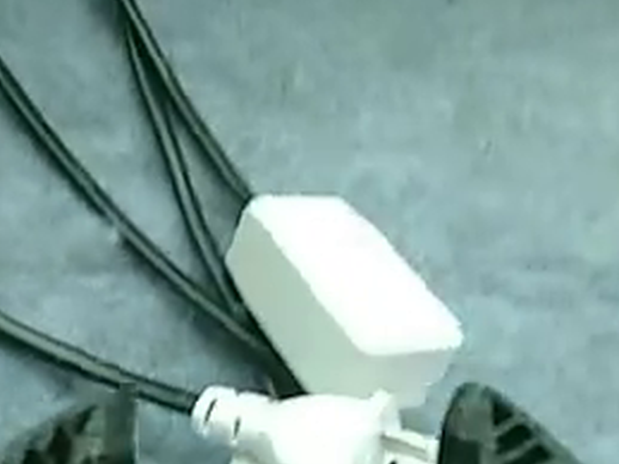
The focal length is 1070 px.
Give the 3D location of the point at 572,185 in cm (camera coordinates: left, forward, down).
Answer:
(-6.6, 27.6, -1.2)

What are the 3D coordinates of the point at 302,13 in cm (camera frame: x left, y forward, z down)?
(0.2, 28.9, -5.9)

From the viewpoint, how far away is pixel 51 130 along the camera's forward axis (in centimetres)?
25.6

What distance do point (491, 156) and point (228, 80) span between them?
7.0 centimetres

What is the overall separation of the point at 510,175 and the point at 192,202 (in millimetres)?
81

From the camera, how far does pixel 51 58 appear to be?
27.0 cm

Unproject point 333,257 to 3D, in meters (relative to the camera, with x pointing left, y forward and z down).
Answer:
(-0.005, 0.225, 0.005)

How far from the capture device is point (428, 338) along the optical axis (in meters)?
0.21

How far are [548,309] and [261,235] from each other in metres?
0.07

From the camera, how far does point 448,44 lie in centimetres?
29.1

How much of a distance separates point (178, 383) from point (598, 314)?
0.10 m

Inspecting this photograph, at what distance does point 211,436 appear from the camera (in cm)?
21.4

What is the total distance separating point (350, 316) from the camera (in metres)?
0.21

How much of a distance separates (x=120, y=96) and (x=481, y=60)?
9.6 centimetres

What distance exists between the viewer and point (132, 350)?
0.778 ft

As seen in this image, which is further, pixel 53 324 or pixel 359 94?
pixel 359 94

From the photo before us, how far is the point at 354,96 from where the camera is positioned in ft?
0.92

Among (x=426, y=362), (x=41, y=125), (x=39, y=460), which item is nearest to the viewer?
(x=39, y=460)

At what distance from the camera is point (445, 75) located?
0.29 m

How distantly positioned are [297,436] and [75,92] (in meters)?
0.11

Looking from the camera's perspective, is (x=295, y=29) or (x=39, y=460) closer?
(x=39, y=460)

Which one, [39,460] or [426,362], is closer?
[39,460]

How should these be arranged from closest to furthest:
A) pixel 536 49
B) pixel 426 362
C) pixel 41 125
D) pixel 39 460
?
pixel 39 460 < pixel 426 362 < pixel 41 125 < pixel 536 49
